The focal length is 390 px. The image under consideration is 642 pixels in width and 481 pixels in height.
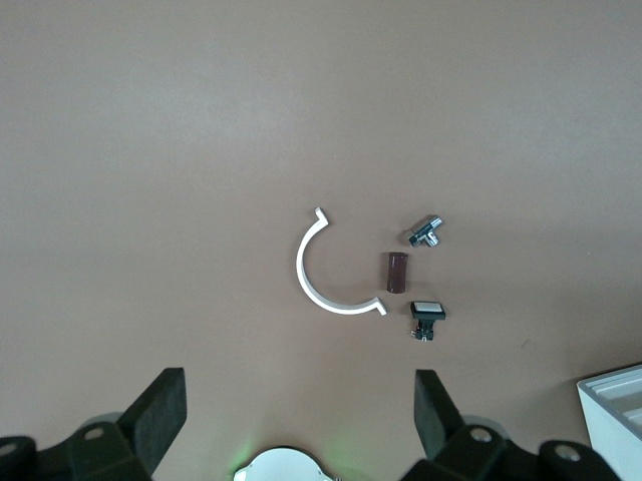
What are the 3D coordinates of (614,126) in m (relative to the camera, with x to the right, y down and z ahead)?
(0.427, -0.174, 0.567)

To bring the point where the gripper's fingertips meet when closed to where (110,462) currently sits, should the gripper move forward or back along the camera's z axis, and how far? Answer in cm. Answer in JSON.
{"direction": "back", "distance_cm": 7.4}

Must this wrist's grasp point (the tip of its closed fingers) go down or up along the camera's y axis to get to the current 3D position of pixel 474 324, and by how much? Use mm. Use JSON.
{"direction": "down", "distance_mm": 69}

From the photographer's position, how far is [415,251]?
2.031 feet

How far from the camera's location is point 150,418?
0.396ft

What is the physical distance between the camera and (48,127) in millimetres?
603

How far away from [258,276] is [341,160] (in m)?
0.23

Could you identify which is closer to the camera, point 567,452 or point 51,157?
point 567,452

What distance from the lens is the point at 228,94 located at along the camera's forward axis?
0.58 metres

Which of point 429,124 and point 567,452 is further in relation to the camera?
point 429,124

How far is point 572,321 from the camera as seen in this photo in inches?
24.91

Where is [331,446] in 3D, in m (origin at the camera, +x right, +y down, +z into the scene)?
(0.013, 0.367, 0.703)

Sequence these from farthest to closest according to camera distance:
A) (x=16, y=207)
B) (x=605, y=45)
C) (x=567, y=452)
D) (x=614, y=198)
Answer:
(x=16, y=207), (x=614, y=198), (x=605, y=45), (x=567, y=452)

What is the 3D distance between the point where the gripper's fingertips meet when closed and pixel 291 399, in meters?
0.56

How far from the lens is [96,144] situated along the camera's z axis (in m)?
0.60

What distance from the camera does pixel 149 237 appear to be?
0.63m

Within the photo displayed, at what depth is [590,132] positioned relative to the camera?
570mm

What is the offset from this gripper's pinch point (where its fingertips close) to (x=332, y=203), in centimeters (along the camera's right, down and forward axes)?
(2.3, -12.6, 44.5)

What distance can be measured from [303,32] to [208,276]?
40.3 centimetres

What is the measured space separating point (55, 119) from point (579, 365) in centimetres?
93.7

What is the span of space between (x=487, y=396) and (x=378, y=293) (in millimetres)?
267

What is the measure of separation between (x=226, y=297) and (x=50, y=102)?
405mm

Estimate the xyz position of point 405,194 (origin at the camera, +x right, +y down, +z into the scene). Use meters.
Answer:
(0.126, -0.077, 0.601)

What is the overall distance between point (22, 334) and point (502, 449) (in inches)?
32.59

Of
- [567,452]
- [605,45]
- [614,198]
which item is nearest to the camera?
[567,452]

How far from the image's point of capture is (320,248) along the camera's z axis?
0.62 meters

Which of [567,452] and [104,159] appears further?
[104,159]
